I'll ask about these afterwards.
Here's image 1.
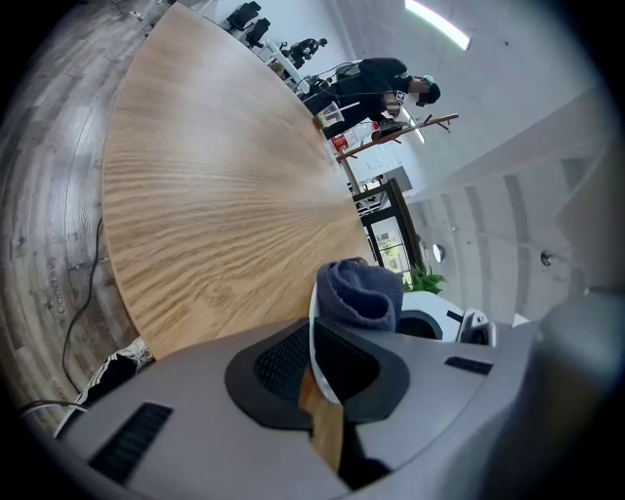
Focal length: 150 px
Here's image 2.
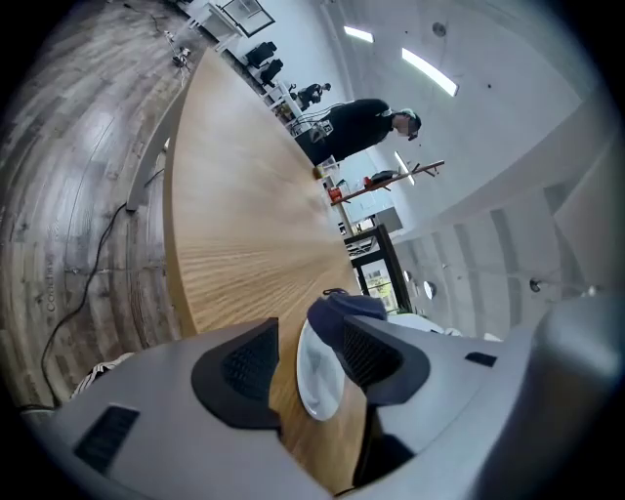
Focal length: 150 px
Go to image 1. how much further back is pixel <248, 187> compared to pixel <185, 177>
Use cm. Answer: 4.5 centimeters
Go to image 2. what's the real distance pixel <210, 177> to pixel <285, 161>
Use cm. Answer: 27.6 centimeters
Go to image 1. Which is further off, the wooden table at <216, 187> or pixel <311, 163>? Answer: pixel <311, 163>
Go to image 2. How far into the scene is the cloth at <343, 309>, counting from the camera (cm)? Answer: 12.5 centimeters
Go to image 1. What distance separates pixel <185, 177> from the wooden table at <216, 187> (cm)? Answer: 2.1 centimeters
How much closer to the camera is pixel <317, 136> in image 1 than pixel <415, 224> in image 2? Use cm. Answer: 387.0 centimeters
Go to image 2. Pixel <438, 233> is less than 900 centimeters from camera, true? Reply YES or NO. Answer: YES
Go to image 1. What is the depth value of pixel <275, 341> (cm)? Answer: 7.1 centimeters
